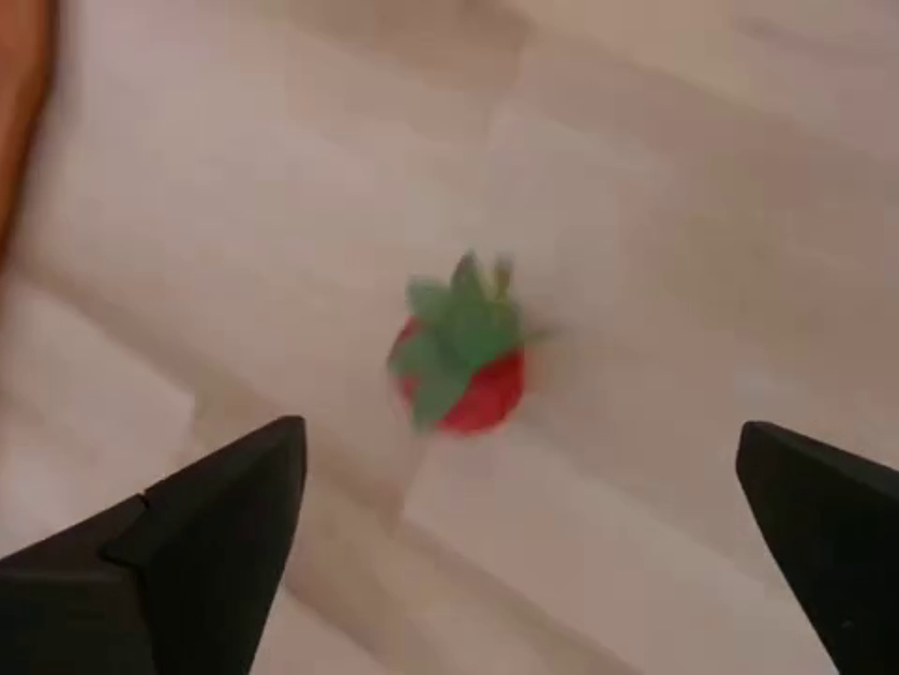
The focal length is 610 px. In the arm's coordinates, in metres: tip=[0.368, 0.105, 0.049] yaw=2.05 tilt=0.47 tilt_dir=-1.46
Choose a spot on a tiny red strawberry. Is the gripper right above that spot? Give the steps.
Tiny red strawberry: pixel (463, 357)
Spot straight below the gripper: (585, 383)
Offset right in the image: about -0.024 m
Offset up in the image: about 0.009 m
Image right, in the arm's axes = (cos(yaw), sin(yaw)) = (cos(2.05), sin(2.05)) = (-0.461, 0.887)
Image up, in the arm's axes = (-sin(yaw), cos(yaw)) = (-0.887, -0.461)
Move = offset right * image right + offset up * image up = -0.024 * (-0.461, 0.887) + 0.009 * (-0.887, -0.461) = (0.003, -0.025) m
Target = tip + move = (0.368, 0.105) + (0.003, -0.025) = (0.371, 0.080) m
Distance to move = sqrt(0.003^2 + (-0.025)^2) = 0.025 m
Lined up (within 0.02 m)? 0.025 >= 0.02, so no
